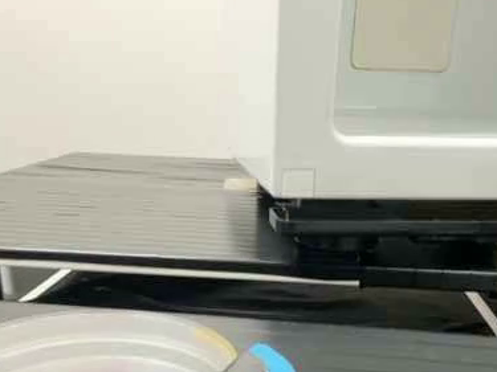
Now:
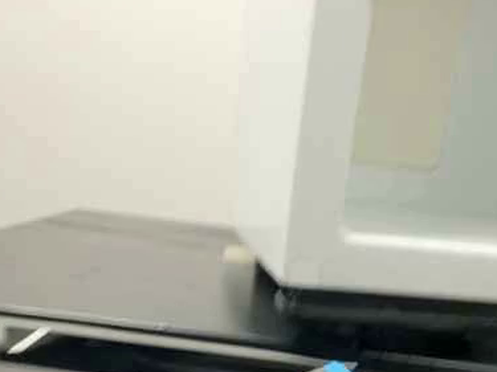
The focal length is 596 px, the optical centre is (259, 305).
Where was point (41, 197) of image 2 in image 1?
[37, 142]
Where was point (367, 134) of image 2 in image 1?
[367, 37]
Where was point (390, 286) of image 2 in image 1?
[392, 193]
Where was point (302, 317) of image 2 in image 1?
[299, 234]
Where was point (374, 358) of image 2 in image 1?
[379, 273]
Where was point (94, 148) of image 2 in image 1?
[85, 85]
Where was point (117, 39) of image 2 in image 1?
out of view
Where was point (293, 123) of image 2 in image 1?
[273, 16]
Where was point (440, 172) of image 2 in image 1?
[449, 73]
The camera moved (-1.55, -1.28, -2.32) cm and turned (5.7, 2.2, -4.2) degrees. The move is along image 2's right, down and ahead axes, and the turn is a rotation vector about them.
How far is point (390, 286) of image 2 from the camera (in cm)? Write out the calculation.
Same point in image 1: (392, 193)
Lens distortion: small
Corrected for the turn = (392, 193) rotated by (-5.7, -2.2, 4.2) degrees = (372, 263)
Parallax in y = 263 - 286 = -23 px
Pixels from centre = 263 - 305 = -42 px
Depth = (focal length × move down - pixels from centre × move ahead) / parallax = (596 × (-1.28) - (-42) × (-2.32)) / (-23) = (-762.88 - 97.44) / (-23) = -860.32 / (-23) = 37.4 cm
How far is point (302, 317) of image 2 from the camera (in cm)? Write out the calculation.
Same point in image 1: (299, 234)
Lens distortion: small
Corrected for the turn = (299, 234) rotated by (-5.7, -2.2, 4.2) degrees = (279, 296)
Parallax in x = 279 - 302 = -23 px
Pixels from centre = 279 - 259 = 20 px
Depth = (focal length × move right - pixels from centre × move ahead) / parallax = (596 × (-1.55) - 20 × (-2.32)) / (-23) = (-923.8 - (-46.4)) / (-23) = -877.4 / (-23) = 38.1 cm
